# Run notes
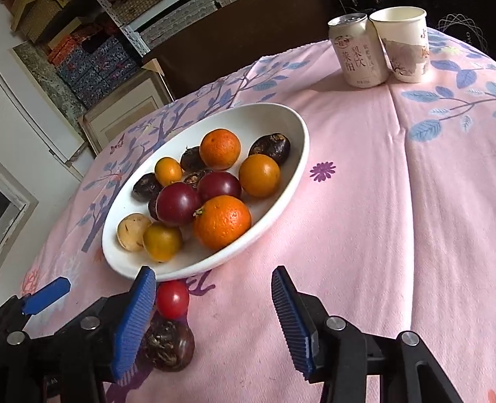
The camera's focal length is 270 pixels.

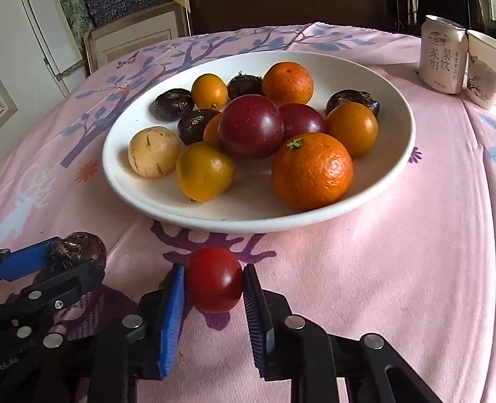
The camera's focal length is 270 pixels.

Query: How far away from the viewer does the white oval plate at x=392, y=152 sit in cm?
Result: 15.0 cm
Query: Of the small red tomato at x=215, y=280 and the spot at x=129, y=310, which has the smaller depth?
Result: the small red tomato at x=215, y=280
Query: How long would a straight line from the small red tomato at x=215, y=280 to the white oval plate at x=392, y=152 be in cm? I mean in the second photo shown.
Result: 13.1 cm
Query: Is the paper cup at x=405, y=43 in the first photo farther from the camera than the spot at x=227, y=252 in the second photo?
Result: yes
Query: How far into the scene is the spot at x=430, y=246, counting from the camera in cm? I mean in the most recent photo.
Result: 13.4 cm
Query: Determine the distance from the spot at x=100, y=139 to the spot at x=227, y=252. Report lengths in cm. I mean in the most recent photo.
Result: 24.7 cm
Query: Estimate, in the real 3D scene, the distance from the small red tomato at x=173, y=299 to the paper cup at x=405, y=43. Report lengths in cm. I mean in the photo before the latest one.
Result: 34.7 cm
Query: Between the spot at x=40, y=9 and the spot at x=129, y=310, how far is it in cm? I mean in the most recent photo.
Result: 154.7 cm
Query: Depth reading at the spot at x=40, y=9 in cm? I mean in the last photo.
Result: 75.5 cm
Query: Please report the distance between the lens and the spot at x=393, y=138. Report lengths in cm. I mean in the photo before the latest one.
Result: 22.1 cm
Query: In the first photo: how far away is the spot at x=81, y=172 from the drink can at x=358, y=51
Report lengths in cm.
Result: 157.0 cm
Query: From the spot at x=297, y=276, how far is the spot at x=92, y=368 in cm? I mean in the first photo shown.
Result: 15.3 cm
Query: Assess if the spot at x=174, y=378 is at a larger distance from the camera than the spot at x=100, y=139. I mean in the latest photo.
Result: no
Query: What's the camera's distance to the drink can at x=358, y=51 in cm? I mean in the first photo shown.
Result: 26.2 cm
